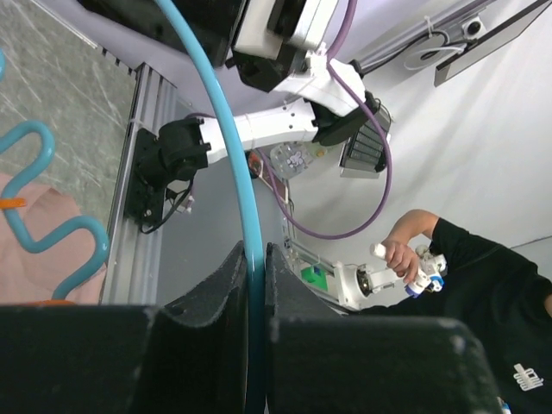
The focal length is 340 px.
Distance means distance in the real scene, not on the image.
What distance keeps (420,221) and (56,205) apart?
997mm

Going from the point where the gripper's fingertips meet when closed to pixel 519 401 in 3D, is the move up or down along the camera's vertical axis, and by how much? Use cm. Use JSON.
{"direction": "down", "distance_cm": 43.3}

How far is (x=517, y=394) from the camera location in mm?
790

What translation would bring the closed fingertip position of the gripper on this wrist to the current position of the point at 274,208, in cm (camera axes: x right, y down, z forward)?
(0.5, -2.0, 85.5)

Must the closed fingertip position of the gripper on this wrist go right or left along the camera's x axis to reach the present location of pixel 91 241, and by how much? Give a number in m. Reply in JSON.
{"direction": "left", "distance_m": 0.261}

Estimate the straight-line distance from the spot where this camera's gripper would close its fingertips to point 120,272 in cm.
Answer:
43.1

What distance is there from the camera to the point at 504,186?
1397 mm

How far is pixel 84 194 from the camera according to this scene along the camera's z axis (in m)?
0.506

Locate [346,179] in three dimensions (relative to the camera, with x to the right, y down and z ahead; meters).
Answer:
(0.274, -0.113, 1.298)

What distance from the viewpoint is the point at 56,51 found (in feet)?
1.851

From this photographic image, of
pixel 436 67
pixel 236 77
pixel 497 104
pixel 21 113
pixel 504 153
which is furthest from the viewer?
pixel 504 153

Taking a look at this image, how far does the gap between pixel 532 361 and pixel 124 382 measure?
1.066 m

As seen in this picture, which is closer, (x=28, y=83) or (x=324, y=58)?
(x=324, y=58)

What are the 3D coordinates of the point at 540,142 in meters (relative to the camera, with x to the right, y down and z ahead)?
(0.939, -0.235, 1.181)

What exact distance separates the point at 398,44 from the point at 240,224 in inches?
21.09

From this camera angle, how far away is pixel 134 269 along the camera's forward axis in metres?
0.530

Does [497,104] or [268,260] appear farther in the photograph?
[497,104]

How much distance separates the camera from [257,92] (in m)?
0.844

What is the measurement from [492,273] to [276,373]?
1139 millimetres

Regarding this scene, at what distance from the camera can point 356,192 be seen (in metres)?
1.365

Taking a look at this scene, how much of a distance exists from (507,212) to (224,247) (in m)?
1.462

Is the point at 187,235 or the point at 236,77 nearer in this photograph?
the point at 187,235

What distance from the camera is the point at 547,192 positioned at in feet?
4.747

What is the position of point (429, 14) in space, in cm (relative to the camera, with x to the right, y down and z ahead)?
(32.9, -41.4, 70.9)

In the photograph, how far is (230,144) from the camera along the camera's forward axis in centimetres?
13.0

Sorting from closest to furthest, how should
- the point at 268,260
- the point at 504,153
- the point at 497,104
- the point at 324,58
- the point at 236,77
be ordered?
the point at 268,260, the point at 324,58, the point at 236,77, the point at 497,104, the point at 504,153

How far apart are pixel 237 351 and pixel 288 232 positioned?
37.53 inches
